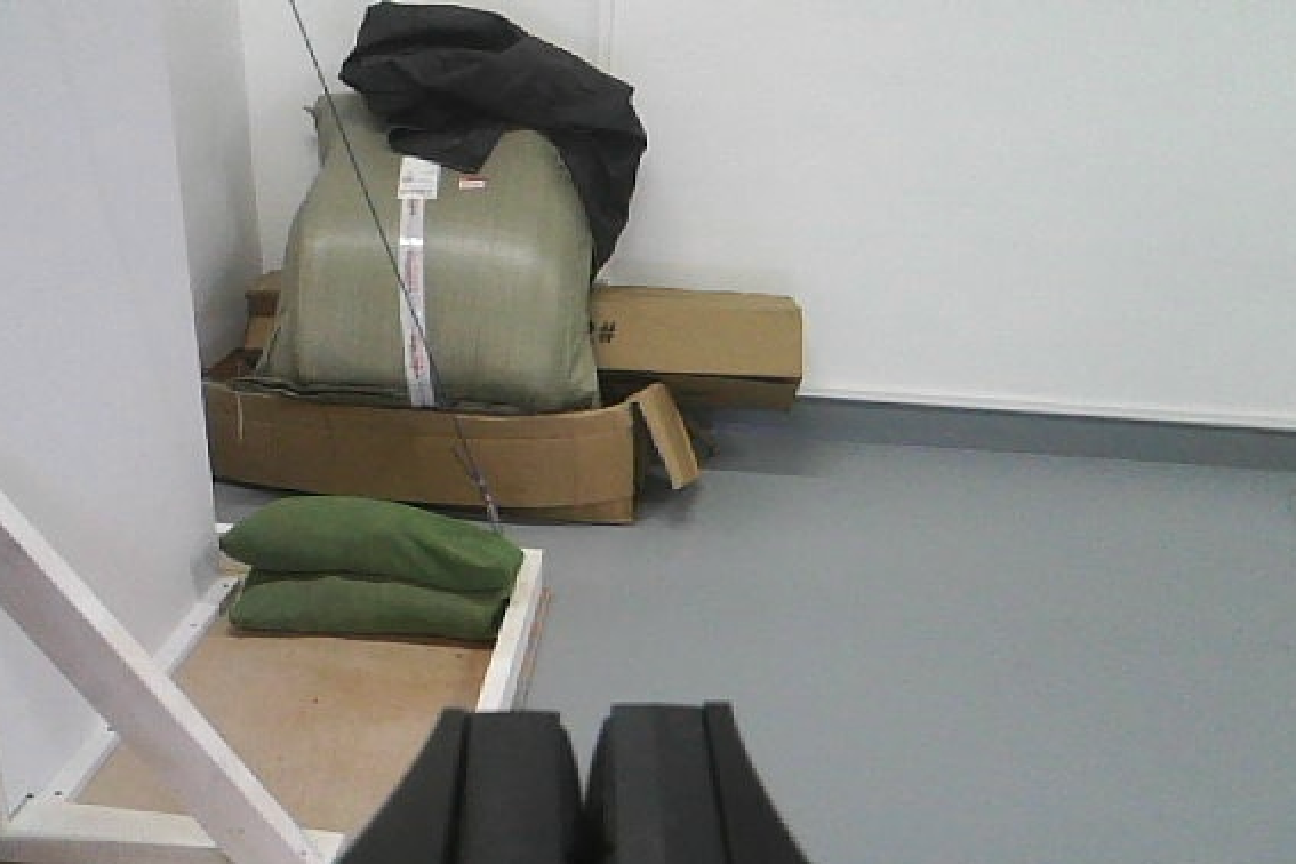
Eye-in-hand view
A gripper closing on the green sandbag at <314, 536> needs an opening of about 0.12 m.
Taking its longest dimension, the green sandbag at <314, 536> measures about 0.46 m.
The image puts the green sandbag at <314, 536> at a depth of 1.79 m.
